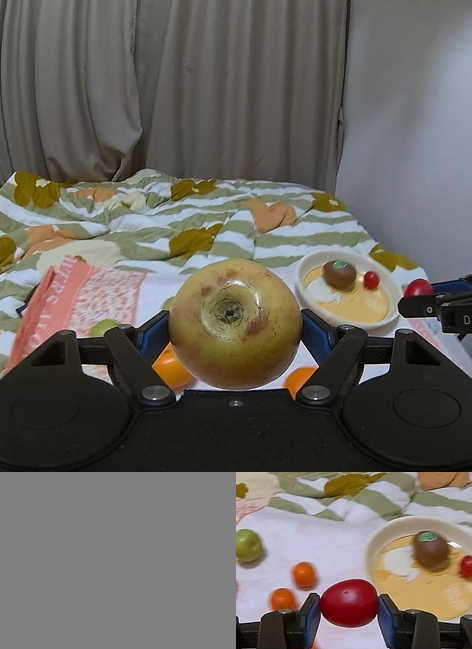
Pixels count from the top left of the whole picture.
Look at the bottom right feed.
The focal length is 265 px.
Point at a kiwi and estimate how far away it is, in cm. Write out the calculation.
Pixel: (431, 550)
Edges: (431, 531), (431, 570)
Size in the image = 570 − 531 = 39 px
Actual size ≈ 5.8 cm
Distance = focal length × actual size ÷ size in the image = 265 × 5.8 ÷ 39 = 39.4 cm
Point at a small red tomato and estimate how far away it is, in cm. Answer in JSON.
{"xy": [468, 566], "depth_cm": 35.0}
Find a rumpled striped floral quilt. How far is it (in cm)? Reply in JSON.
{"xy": [344, 476], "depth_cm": 91.4}
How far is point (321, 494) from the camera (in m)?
0.851
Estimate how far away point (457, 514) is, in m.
0.779
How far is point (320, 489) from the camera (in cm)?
86.0
